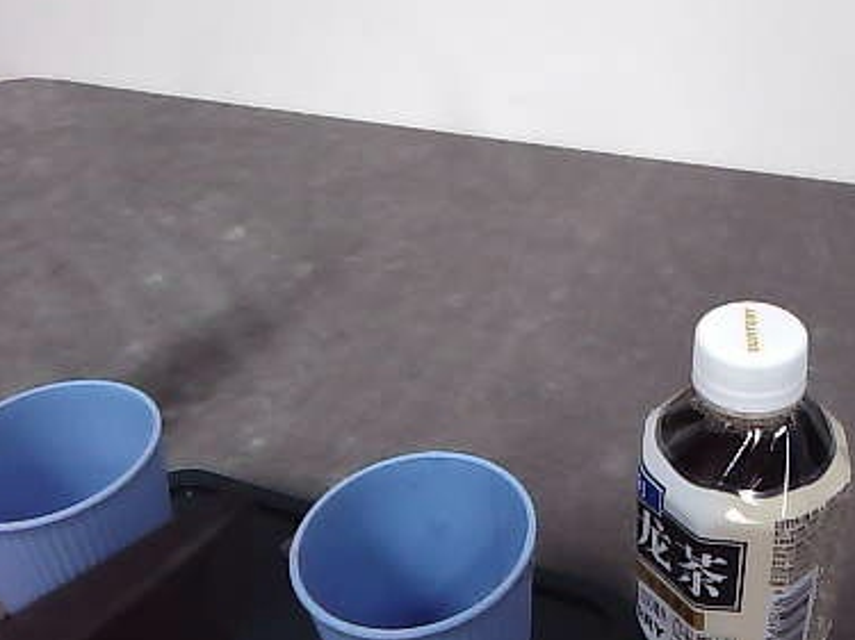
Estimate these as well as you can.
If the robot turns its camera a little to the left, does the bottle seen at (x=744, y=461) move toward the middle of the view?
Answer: no
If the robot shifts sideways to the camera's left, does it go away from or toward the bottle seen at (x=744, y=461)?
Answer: away from
